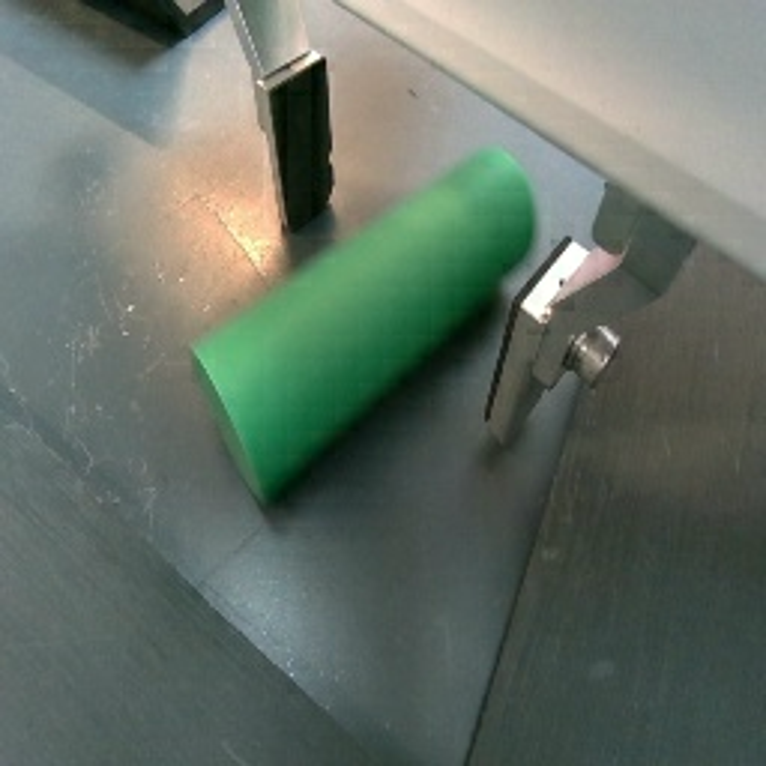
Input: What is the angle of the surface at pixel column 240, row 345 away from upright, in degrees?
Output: 74°
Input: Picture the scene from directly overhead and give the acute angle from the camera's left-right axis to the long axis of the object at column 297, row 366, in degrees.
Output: 33°
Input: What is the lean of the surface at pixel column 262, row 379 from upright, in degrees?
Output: 75°
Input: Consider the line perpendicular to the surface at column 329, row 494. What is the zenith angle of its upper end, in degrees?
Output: 0°
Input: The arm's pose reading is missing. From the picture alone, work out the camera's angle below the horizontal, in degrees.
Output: 56°
